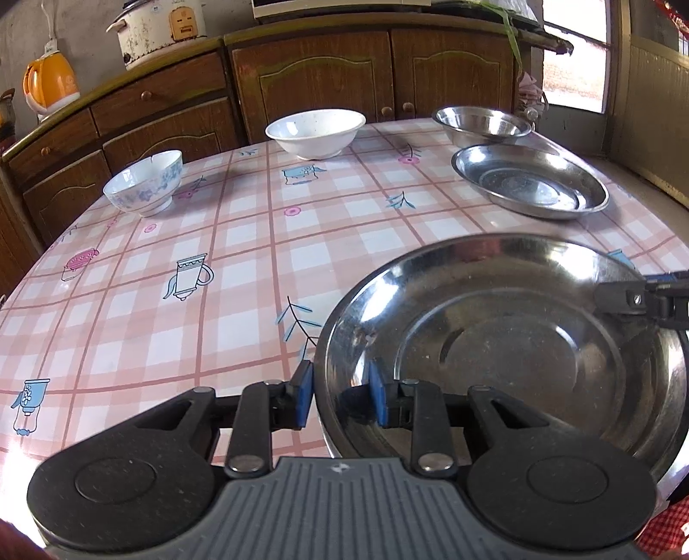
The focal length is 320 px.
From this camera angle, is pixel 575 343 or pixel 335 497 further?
pixel 575 343

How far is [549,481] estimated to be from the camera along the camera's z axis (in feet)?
0.159

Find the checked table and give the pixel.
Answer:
[241, 267]

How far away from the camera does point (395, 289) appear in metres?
0.202

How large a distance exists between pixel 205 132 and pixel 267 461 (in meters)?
0.814

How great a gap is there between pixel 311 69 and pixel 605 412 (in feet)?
2.613

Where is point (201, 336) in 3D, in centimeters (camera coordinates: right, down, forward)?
(-11.2, 3.4, 23.7)

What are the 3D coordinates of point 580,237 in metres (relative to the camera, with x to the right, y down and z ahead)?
(0.256, -0.061, 0.272)

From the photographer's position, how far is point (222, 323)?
24.5 cm

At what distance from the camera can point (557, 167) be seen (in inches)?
14.35

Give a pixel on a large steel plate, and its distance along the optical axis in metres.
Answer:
(508, 345), 0.187 metres

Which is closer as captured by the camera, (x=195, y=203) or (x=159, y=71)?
(x=195, y=203)

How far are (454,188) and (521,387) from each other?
26.9 cm

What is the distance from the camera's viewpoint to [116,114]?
56.0 cm

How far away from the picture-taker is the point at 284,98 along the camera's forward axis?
0.651 m

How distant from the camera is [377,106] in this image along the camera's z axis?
2.292ft

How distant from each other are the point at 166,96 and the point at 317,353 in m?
0.776

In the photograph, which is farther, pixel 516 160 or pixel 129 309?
pixel 516 160

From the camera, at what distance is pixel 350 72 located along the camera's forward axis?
24.81 inches
